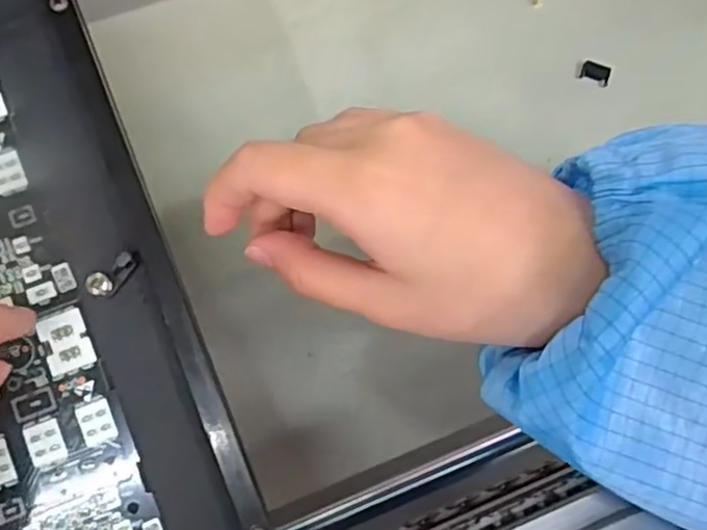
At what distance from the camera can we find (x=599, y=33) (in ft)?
1.316

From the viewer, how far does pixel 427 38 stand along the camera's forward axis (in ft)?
1.278

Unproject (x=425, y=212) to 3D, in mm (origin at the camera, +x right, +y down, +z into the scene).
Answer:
(20, -14, 186)

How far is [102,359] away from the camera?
9.94 inches

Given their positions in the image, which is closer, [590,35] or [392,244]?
[392,244]

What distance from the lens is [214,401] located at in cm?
25.9

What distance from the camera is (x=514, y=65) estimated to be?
392 millimetres

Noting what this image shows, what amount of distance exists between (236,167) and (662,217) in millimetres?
119

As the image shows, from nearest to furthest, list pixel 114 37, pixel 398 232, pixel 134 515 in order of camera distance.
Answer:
1. pixel 398 232
2. pixel 134 515
3. pixel 114 37

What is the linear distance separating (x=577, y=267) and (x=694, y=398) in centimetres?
5.0

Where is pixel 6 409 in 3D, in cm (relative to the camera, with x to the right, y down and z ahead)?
(-12.5, 5.2, 24.6)

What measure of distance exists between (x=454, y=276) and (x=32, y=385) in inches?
6.29

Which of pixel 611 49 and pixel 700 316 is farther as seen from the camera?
pixel 611 49

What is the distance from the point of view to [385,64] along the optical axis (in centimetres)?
38.6

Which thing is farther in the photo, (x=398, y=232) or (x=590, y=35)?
(x=590, y=35)

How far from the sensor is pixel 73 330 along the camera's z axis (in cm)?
25.2

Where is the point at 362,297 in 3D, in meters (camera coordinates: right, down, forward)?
(0.003, 0.010, 0.207)

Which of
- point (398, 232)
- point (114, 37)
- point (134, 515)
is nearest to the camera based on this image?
point (398, 232)

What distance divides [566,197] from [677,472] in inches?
3.34

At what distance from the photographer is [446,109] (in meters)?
0.379

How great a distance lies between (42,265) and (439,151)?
0.156 metres

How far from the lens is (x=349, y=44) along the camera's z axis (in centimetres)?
38.8

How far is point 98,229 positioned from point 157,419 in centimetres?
7.4
